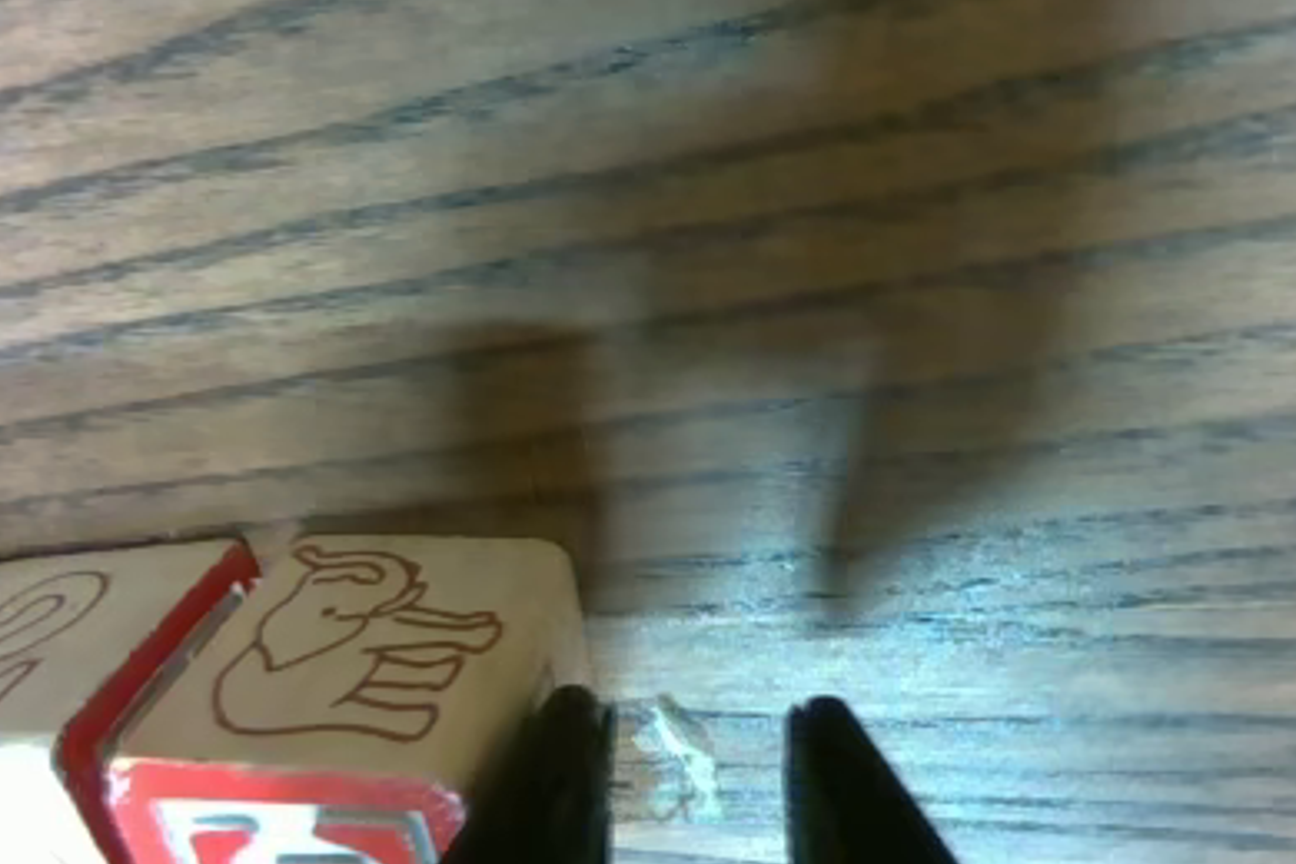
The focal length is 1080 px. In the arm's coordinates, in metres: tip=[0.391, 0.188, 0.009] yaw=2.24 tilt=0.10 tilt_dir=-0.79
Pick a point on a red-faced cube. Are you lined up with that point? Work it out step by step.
Red-faced cube: pixel (360, 656)
Spot straight below the gripper: (745, 644)
Offset right in the image ≈ -0.031 m
Offset up in the image ≈ 0.011 m
Image right, in the arm's axes = (cos(yaw), sin(yaw)) = (cos(2.24), sin(2.24)) = (-0.620, 0.784)
Image up, in the arm's axes = (-sin(yaw), cos(yaw)) = (-0.784, -0.620)
Move = offset right × image right + offset up × image up = -0.031 × (-0.620, 0.784) + 0.011 × (-0.784, -0.620) = (0.011, -0.031) m
Goal = tip + move = (0.391, 0.188) + (0.011, -0.031) = (0.402, 0.157) m
Length of the move = √(0.011² + (-0.031)²) = 0.033 m
Lined up (within 0.02 m)? 0.033 ≥ 0.02, so no
